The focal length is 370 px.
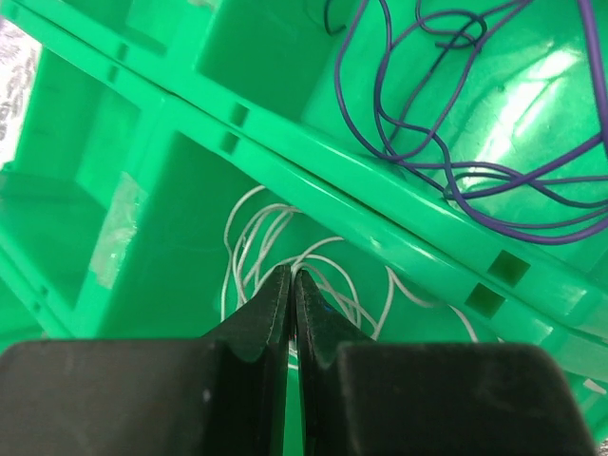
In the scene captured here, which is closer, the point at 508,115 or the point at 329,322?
the point at 329,322

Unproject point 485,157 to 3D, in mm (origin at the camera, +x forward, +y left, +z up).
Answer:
(154, -79, 31)

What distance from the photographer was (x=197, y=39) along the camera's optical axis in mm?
127

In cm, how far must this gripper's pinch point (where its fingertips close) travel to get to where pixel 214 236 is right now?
5.5

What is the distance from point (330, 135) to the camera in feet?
0.608

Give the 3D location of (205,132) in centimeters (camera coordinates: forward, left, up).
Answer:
(12.7, 3.1, 3.4)

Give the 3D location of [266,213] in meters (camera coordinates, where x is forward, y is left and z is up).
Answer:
(0.192, 0.015, 0.009)

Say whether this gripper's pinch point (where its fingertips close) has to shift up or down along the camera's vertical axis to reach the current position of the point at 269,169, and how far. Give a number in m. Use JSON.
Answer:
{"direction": "up", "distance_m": 0.037}

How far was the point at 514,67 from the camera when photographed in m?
0.148

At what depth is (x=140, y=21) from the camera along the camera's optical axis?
9.94 inches

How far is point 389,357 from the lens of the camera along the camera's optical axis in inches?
1.35

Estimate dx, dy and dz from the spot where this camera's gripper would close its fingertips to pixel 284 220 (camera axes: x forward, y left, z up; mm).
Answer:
(46, 5, 24)

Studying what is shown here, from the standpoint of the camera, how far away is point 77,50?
164 millimetres

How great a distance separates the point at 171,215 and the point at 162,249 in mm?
17

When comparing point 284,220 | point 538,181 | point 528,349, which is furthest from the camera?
point 284,220

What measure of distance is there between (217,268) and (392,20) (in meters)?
0.149

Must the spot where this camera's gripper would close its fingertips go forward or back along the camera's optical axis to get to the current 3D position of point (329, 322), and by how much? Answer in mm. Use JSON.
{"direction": "back", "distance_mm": 60}

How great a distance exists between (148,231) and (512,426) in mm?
145

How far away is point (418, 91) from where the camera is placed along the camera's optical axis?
0.166 meters

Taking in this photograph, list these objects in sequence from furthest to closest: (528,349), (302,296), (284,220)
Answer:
(284,220) > (302,296) > (528,349)

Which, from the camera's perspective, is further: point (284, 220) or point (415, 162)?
point (284, 220)

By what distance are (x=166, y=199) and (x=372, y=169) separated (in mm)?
87

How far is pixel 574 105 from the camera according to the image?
0.139 m

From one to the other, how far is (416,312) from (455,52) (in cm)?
11.5

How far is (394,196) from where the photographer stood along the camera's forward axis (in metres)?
0.096

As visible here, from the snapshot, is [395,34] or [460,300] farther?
[395,34]
